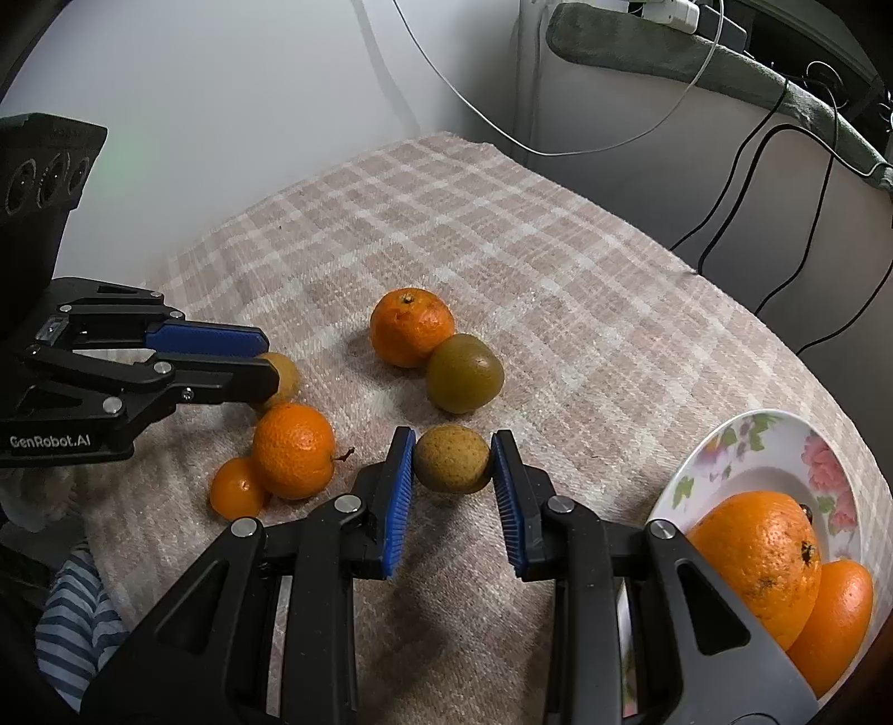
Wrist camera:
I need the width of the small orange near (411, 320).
0.038m.
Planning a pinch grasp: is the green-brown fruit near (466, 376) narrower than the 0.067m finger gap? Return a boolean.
True
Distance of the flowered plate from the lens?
0.100m.
